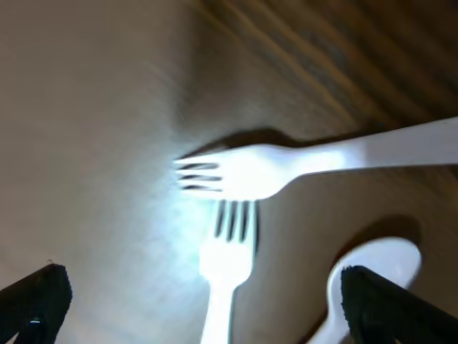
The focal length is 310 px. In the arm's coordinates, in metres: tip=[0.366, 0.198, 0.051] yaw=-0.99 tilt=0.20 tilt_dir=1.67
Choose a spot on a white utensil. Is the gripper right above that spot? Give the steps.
White utensil: at (249, 172)
Going straight down, the gripper lands at: (221, 198)
Offset right in the image ≈ 0.013 m
Offset up in the image ≈ 0.016 m
Image right, in the arm's axes = (cos(yaw), sin(yaw)) = (cos(-0.99), sin(-0.99)) = (0.549, -0.836)
Image up, in the arm's axes = (-sin(yaw), cos(yaw)) = (0.836, 0.549)
Move = offset right × image right + offset up × image up = 0.013 × (0.549, -0.836) + 0.016 × (0.836, 0.549) = (0.021, -0.002) m
New position = tip + move = (0.366, 0.198) + (0.021, -0.002) = (0.387, 0.196) m
Length of the move = √(0.021² + (-0.002)²) = 0.021 m
Lined up (within 0.02 m)? 0.021 ≥ 0.02, so no
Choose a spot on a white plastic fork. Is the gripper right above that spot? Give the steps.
White plastic fork: at (228, 248)
Going straight down, the gripper lands at: (221, 198)
Offset right in the image ≈ 0.004 m
Offset up in the image ≈ -0.028 m
Image right, in the arm's axes = (cos(yaw), sin(yaw)) = (cos(-0.99), sin(-0.99)) = (0.549, -0.836)
Image up, in the arm's axes = (-sin(yaw), cos(yaw)) = (0.836, 0.549)
Move = offset right × image right + offset up × image up = 0.004 × (0.549, -0.836) + (-0.028) × (0.836, 0.549) = (-0.021, -0.019) m
New position = tip + move = (0.366, 0.198) + (-0.021, -0.019) = (0.345, 0.179) m
Length of the move = √((-0.021)² + (-0.019)²) = 0.028 m
Lined up (within 0.02 m)? 0.028 ≥ 0.02, so no
